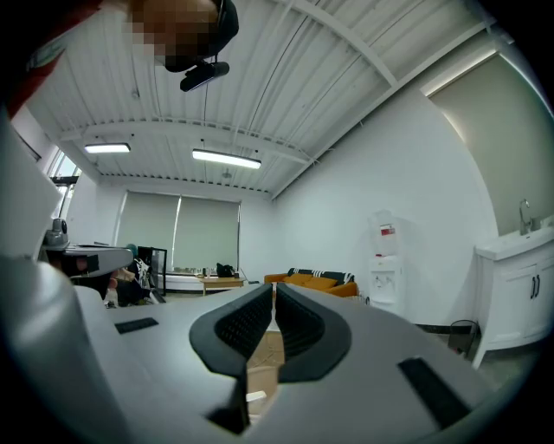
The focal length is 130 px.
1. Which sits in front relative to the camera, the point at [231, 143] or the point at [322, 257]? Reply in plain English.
The point at [231, 143] is closest.
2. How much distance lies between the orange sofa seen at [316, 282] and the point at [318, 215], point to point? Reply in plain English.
Looks like 3.7 feet.
